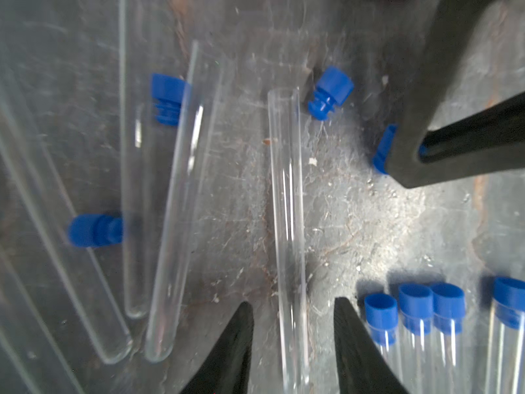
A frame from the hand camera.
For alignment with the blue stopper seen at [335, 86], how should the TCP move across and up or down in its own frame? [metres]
Go 0.020m right and 0.082m up.
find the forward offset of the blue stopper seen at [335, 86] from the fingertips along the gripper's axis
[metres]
The blue stopper seen at [335, 86]: 0.050m.
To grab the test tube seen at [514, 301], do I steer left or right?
I'd say right.
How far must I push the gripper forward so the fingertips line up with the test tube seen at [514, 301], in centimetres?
That'd be 1.0cm.
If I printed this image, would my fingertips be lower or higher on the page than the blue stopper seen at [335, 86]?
The fingertips are lower in the image.
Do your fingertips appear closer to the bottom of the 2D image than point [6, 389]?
No.
